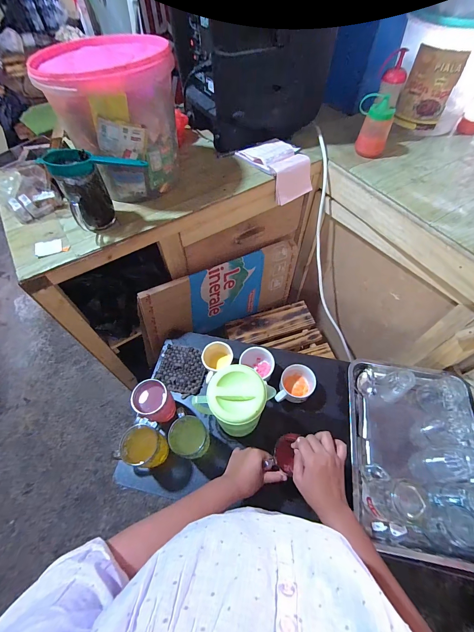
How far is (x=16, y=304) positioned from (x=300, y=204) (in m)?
1.862

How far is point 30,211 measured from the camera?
0.616 meters

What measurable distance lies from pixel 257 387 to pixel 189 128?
785 millimetres

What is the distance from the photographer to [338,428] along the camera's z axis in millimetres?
637

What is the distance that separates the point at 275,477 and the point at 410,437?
1.266 feet

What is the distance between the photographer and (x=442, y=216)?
23.92 inches

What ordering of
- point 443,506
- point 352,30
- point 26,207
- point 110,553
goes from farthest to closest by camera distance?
point 352,30 → point 26,207 → point 443,506 → point 110,553

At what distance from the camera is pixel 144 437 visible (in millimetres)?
586

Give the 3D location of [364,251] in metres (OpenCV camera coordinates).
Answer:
(0.371, -0.187, 0.801)

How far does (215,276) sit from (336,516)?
591 millimetres

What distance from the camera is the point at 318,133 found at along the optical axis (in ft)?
2.517

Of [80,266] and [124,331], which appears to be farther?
[124,331]

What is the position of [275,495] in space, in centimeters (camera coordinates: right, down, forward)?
(8.5, 39.6, 60.6)

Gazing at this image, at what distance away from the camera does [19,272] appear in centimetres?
53.5

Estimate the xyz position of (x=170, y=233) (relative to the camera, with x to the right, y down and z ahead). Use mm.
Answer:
(-158, -195, 649)

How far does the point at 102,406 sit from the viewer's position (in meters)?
1.425

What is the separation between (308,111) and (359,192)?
0.921 feet

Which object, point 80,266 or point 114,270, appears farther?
point 114,270

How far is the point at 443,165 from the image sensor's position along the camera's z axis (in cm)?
71.8

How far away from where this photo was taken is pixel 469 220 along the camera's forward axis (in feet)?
1.971

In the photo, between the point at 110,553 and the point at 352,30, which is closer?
the point at 110,553

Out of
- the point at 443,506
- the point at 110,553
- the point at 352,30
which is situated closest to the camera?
the point at 110,553

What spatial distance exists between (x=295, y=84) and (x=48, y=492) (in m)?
1.795
